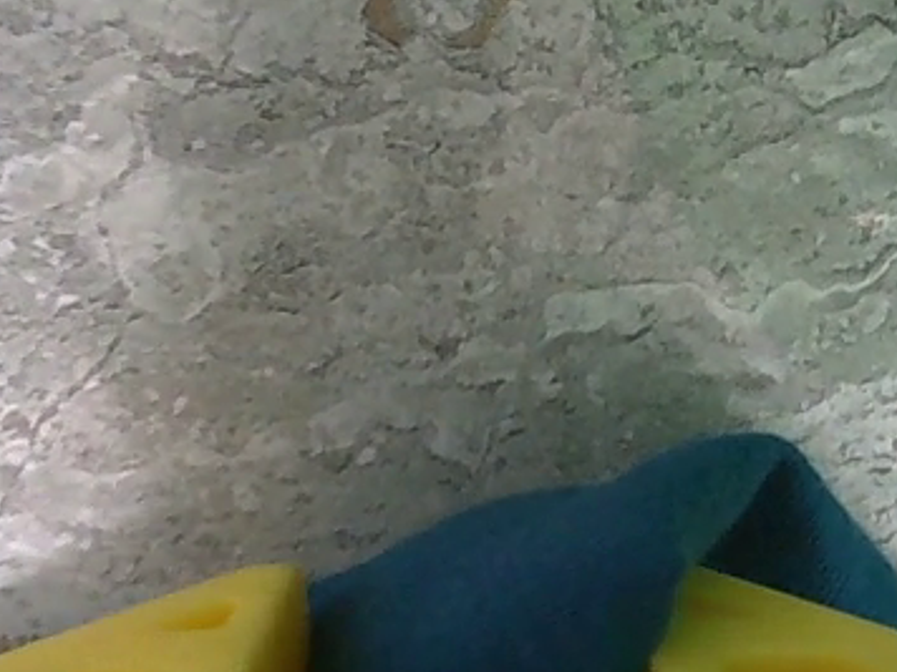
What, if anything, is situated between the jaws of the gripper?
A dark blue cloth
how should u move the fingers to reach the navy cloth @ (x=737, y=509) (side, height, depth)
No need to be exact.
Right by 0.03 m / up by 0.01 m / forward by 0.00 m
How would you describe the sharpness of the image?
Somewhat soft and grainy
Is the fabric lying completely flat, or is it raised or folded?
The fabric is raised into a fold on the right side.
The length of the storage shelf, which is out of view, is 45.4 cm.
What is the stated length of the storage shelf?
45.4 cm
